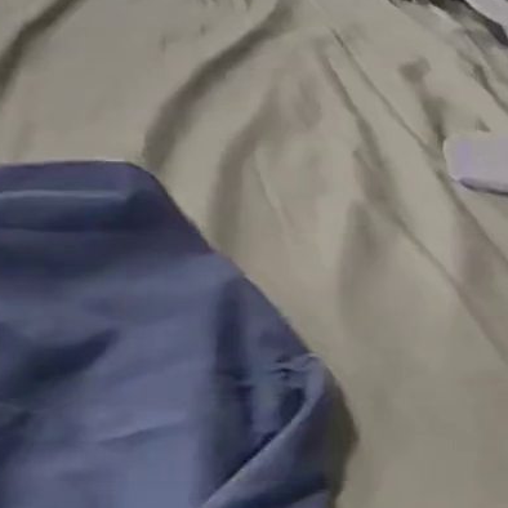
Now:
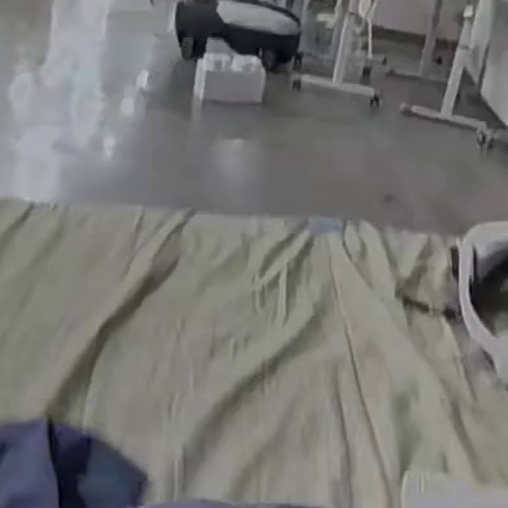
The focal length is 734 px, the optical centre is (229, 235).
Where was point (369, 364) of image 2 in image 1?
[359, 41]
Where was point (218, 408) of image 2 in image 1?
[184, 91]
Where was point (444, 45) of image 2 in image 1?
out of view
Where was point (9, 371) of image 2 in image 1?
out of view
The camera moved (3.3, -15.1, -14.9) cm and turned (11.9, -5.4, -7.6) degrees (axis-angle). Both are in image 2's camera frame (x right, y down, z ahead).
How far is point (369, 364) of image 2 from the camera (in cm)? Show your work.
Same point in image 1: (359, 41)
Lens distortion: too large to triangulate
Depth ≈ 75.6 cm
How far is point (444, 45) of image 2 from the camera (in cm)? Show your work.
Same point in image 1: out of view, so can't triangulate
Depth ≈ 505.5 cm
